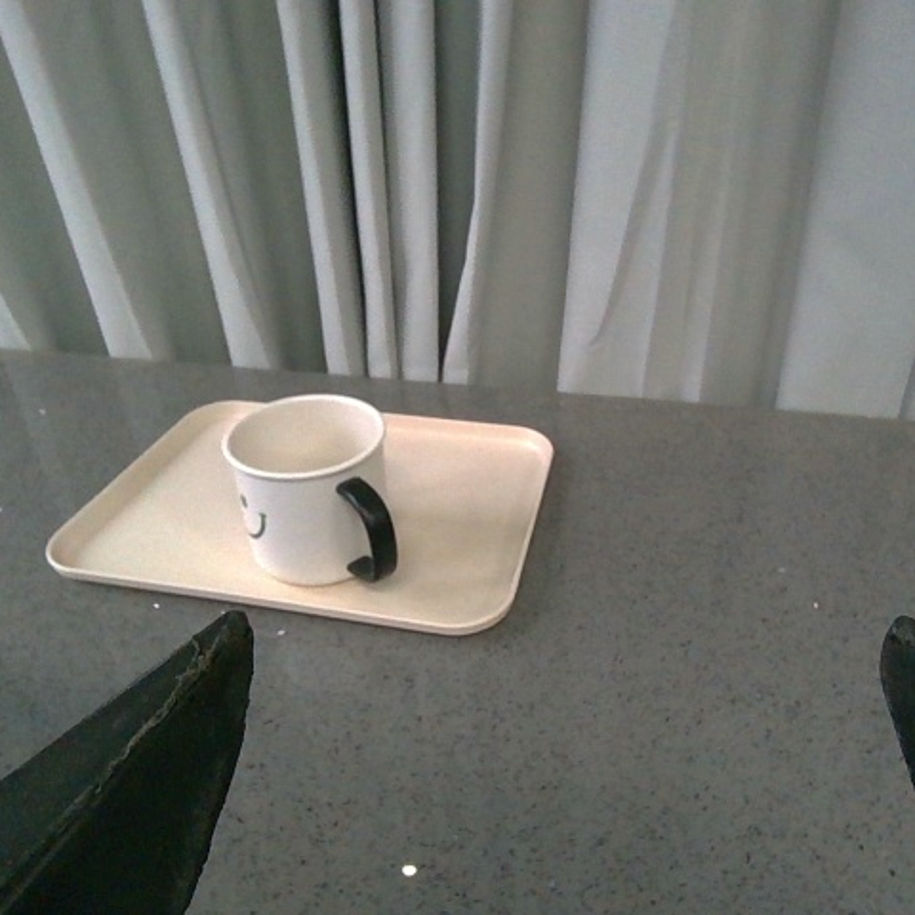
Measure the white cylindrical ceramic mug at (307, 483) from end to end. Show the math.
Physical span ~ 12.1 cm
Edges: (299, 397), (317, 583)
Apparent span = sqrt((317 - 299)**2 + (583 - 397)**2) = 187 px
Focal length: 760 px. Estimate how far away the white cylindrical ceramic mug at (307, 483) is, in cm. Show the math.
Distance from the camera = focal length * physical span / apparent span = 760 * 12.1 / 187 = 49.2 cm
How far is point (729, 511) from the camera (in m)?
0.540
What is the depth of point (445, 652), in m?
0.424
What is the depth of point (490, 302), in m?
0.672
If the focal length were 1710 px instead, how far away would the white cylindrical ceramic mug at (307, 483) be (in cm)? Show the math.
Distance from the camera = focal length * physical span / apparent span = 1710 * 12.1 / 187 = 110.6 cm
